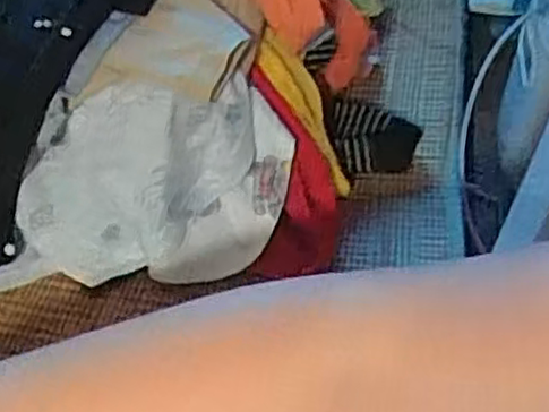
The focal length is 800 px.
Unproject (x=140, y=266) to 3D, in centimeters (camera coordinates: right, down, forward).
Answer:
(-8.8, 4.0, 52.2)

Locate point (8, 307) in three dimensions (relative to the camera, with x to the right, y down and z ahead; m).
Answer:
(-0.173, 0.067, 0.507)

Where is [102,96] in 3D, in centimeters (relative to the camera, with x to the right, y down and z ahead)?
(-10.4, -6.6, 47.3)

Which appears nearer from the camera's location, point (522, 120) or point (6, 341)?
point (6, 341)

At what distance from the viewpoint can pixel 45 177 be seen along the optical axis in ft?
1.665

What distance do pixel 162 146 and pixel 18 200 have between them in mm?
108

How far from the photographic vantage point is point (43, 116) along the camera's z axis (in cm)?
48.2

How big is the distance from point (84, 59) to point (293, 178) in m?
0.156

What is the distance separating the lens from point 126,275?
0.527 metres

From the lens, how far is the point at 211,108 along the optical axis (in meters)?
0.488

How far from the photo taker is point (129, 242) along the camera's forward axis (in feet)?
1.702

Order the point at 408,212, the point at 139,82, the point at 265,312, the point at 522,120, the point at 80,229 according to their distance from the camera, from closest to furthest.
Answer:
the point at 265,312 < the point at 139,82 < the point at 80,229 < the point at 408,212 < the point at 522,120

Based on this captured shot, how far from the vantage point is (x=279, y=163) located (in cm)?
52.1

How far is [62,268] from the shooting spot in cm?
53.0

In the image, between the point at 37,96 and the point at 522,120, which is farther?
the point at 522,120

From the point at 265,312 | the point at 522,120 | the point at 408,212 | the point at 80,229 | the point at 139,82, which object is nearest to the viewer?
the point at 265,312

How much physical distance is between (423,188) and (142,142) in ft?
0.754

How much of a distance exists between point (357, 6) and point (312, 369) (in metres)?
0.379

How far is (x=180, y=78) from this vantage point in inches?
18.65

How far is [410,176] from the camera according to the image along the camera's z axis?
618mm

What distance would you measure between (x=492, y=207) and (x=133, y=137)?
0.325 metres

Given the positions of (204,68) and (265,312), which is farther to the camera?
(204,68)

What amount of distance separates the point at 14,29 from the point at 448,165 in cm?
34.1
